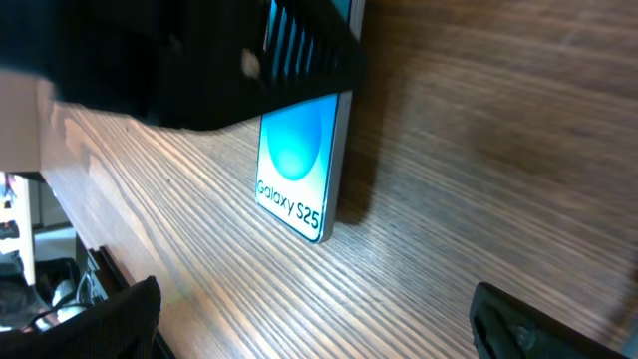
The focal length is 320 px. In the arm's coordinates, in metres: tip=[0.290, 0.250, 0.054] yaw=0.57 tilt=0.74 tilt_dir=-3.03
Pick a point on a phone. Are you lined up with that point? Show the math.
Phone: at (304, 129)
Where the gripper would land if it went straight down: (410, 241)
Error right in the picture: about -0.047 m
Error up in the picture: about 0.050 m
Picture right, in the arm's axes = (cos(yaw), sin(yaw)) = (cos(0.57), sin(0.57)) = (0.842, 0.540)
Picture up, in the arm's axes = (-sin(yaw), cos(yaw)) = (-0.540, 0.842)
Move = error right * picture right + error up * picture up = -0.047 * (0.842, 0.540) + 0.050 * (-0.540, 0.842) = (-0.067, 0.017) m
Target = tip + move = (0.290, 0.250) + (-0.067, 0.017) = (0.223, 0.267) m
Length of the move = sqrt((-0.067)^2 + 0.017^2) = 0.069 m
Lined up (within 0.02 m)? 0.069 >= 0.02, so no
